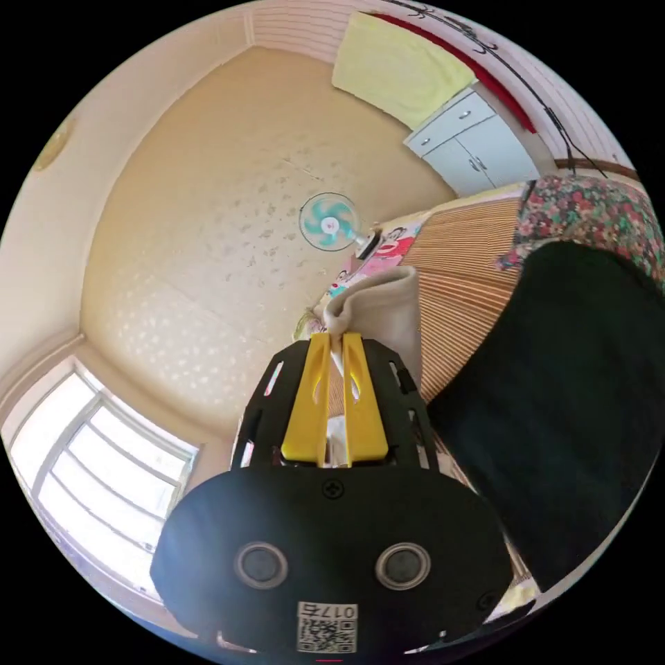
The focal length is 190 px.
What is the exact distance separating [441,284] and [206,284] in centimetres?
157.3

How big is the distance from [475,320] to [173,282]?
1900 millimetres

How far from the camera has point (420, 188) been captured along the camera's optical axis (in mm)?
1251

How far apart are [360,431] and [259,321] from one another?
1.57 meters

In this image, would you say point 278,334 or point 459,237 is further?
point 278,334

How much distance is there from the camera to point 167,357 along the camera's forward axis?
1469mm

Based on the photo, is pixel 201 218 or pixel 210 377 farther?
pixel 210 377

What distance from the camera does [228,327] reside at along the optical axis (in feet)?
4.84

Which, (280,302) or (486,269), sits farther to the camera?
(280,302)

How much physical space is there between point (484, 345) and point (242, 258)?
4.990 feet

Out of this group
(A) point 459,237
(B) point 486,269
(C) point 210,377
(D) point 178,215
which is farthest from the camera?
(C) point 210,377

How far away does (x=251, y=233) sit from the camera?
1.24 metres

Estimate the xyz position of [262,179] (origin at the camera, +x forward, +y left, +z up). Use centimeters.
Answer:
(109.7, 52.3, 118.6)

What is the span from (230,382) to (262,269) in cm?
107.8

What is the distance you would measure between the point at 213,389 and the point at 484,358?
2060mm

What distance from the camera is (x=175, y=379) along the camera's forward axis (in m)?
1.56

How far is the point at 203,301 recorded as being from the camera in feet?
4.46

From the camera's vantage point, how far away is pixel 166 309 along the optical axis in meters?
1.32

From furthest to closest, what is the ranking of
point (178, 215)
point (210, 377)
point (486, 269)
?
point (210, 377), point (178, 215), point (486, 269)

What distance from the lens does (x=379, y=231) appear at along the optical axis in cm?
114.1

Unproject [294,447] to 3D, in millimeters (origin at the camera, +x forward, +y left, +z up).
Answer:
(61, 13, -37)

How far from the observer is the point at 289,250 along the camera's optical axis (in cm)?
133.4

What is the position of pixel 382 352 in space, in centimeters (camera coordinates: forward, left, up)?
(10.1, -2.7, -0.7)
